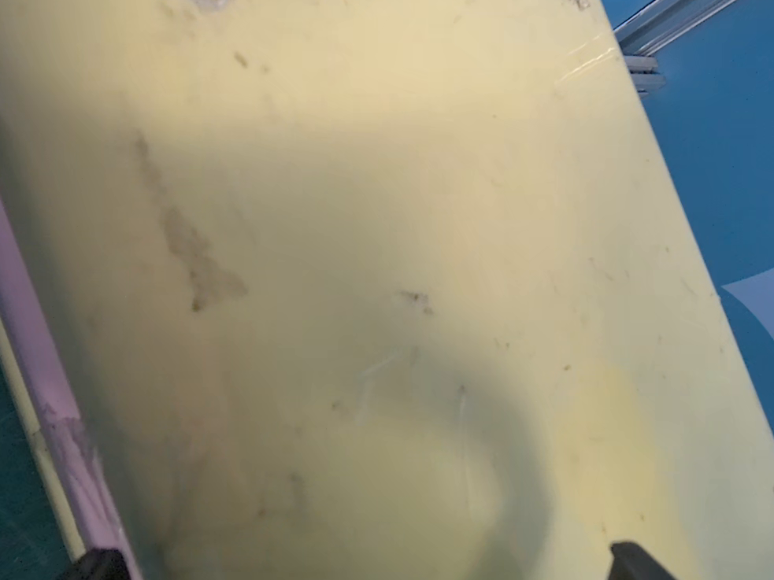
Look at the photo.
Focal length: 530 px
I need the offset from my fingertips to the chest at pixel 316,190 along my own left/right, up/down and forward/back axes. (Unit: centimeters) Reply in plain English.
1 centimeter left, 5 centimeters up and 3 centimeters forward, relative to the hand.

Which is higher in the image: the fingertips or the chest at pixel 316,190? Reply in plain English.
In the image, the chest at pixel 316,190 appears higher than the fingertips.

